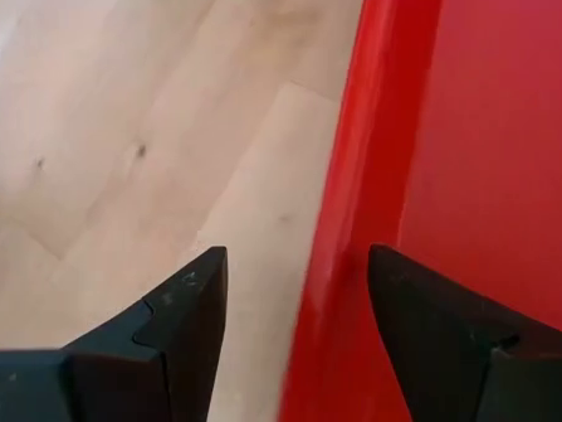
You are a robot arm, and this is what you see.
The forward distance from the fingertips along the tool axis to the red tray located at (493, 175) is 0.02 meters.
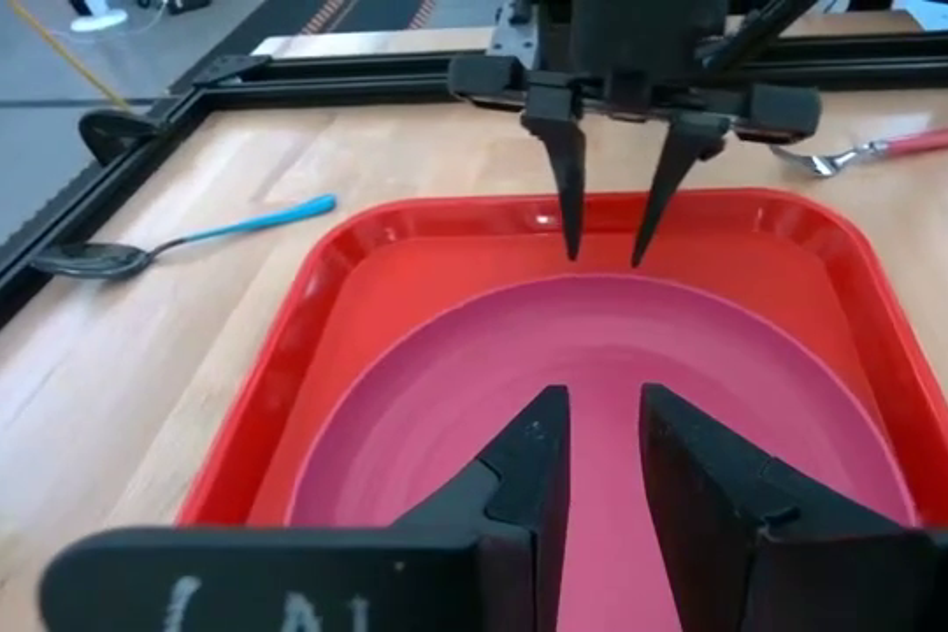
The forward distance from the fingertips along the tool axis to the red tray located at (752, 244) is 0.27 meters.
